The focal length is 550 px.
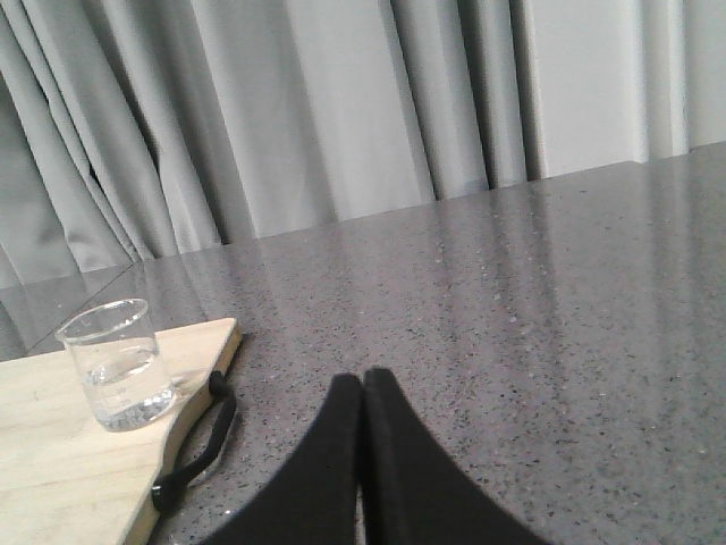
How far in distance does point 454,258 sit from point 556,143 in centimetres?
30.8

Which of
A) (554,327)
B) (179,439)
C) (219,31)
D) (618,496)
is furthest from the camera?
(219,31)

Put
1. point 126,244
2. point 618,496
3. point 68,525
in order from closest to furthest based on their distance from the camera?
point 618,496 < point 68,525 < point 126,244

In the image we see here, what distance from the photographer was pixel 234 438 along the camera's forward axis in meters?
0.314

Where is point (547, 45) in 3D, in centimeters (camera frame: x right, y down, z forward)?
(22.2, -26.4, 68.9)

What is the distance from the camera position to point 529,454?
25.3 cm

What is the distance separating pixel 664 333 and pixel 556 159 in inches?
17.91

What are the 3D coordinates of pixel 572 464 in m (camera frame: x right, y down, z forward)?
(0.089, 0.088, 0.242)

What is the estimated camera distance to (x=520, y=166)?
2.446ft

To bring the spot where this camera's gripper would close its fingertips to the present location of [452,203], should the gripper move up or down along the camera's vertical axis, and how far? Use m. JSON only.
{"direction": "up", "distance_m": 0.105}

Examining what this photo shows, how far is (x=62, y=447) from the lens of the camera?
0.309m

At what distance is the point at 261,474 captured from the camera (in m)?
0.279

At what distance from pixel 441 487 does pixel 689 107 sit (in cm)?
77.9

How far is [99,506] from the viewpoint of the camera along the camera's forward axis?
25.2cm

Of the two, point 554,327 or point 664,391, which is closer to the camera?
point 664,391

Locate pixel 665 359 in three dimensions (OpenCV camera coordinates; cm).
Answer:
(16.0, 5.3, 30.0)

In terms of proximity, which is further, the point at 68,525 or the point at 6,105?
the point at 6,105

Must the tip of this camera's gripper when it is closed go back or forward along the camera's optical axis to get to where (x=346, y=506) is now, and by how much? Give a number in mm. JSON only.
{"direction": "back", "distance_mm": 49}

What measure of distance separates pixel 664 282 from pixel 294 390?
262 millimetres

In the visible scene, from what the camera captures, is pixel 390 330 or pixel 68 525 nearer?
pixel 68 525

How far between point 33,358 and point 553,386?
1.299 ft

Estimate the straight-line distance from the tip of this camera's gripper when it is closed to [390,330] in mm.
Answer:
285

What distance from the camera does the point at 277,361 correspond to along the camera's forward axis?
1.294 feet

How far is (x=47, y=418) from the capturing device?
1.136 feet

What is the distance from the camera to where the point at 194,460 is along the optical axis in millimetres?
284

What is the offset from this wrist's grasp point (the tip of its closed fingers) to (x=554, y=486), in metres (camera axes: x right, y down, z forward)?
(0.077, 0.062, 0.115)

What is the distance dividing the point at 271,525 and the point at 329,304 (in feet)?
1.345
